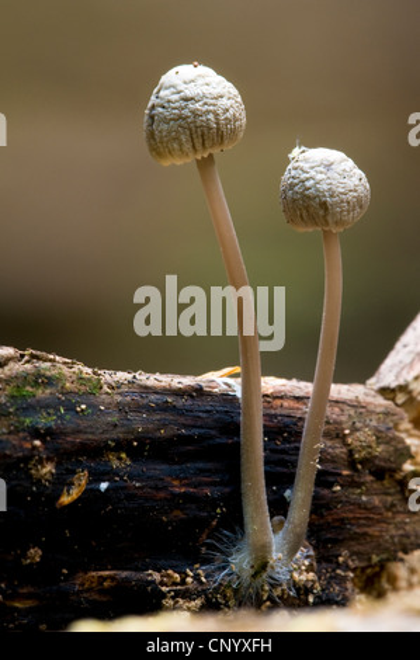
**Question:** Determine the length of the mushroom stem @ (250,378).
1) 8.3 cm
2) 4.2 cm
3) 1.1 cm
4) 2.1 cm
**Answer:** 2)

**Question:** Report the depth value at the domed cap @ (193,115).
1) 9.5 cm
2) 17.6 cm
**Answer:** 1)

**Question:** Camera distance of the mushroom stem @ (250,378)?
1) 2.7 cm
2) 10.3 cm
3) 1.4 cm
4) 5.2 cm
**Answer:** 2)

